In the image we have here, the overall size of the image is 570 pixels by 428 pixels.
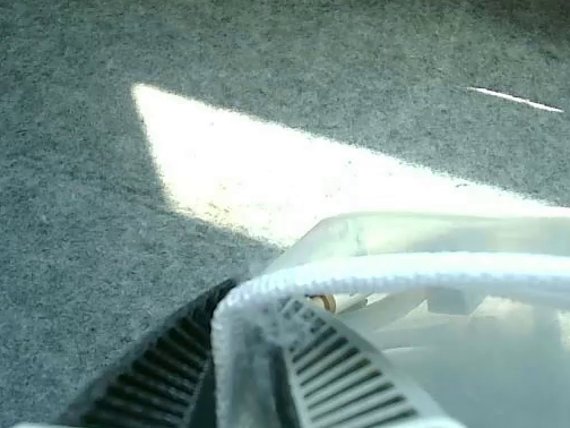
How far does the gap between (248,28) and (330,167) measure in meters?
0.099

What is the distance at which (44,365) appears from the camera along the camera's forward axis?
0.232 metres

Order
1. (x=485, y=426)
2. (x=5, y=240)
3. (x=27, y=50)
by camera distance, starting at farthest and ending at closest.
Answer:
(x=27, y=50)
(x=5, y=240)
(x=485, y=426)

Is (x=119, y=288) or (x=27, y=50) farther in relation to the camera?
(x=27, y=50)

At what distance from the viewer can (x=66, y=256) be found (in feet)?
0.818

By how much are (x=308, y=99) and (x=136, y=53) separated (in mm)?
102

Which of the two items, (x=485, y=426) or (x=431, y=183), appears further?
(x=431, y=183)

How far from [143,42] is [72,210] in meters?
0.106

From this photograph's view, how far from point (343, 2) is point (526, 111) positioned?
123 millimetres

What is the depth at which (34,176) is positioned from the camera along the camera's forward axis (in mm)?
262

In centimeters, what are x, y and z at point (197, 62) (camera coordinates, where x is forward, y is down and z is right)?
(29.0, -8.6, -5.0)

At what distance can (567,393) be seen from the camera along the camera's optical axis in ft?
0.753

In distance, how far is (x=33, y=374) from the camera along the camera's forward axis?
231 millimetres

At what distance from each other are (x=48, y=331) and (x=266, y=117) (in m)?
0.154

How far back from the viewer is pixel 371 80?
0.293 metres

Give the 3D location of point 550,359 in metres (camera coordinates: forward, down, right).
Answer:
(0.233, 0.065, 0.118)

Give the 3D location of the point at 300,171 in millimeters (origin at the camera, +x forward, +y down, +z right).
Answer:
(272, -23, 8)

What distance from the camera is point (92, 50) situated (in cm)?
28.9

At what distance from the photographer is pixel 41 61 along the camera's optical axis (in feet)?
0.934

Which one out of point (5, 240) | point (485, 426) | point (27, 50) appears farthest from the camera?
point (27, 50)

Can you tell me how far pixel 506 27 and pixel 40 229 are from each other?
0.287m

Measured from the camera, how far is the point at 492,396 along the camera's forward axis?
0.745 ft
